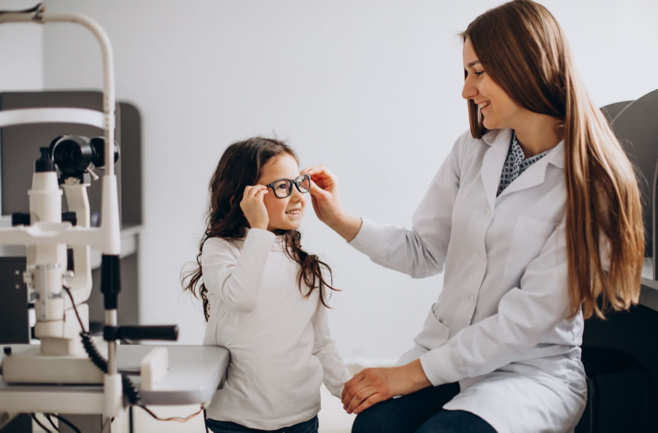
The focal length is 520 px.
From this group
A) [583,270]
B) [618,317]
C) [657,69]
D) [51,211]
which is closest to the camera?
[51,211]

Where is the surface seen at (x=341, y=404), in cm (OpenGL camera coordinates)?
(6, -86, -235)

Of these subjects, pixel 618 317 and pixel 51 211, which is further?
pixel 618 317

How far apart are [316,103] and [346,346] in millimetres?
1278

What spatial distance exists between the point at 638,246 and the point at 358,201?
64.6 inches

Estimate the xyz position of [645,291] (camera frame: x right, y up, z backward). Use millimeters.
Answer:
(748, -177, -1217)

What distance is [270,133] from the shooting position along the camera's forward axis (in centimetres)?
264

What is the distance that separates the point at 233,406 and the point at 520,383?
25.1 inches

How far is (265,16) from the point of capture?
2.62 metres

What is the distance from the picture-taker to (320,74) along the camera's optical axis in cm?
263

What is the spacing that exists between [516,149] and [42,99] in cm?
212

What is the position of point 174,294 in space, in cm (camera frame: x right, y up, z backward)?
(-82, -41, -273)

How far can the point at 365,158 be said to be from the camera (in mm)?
2650

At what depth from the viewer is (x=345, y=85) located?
2.63 meters

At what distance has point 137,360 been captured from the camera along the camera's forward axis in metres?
0.97

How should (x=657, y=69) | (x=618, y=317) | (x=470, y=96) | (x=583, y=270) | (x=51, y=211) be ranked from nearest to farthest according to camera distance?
(x=51, y=211)
(x=583, y=270)
(x=470, y=96)
(x=618, y=317)
(x=657, y=69)

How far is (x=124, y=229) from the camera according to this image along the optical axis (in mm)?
2451

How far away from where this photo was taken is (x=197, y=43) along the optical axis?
264 cm

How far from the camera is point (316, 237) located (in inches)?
105

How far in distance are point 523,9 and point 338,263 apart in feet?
5.66

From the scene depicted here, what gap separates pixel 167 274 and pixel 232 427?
1.69 meters
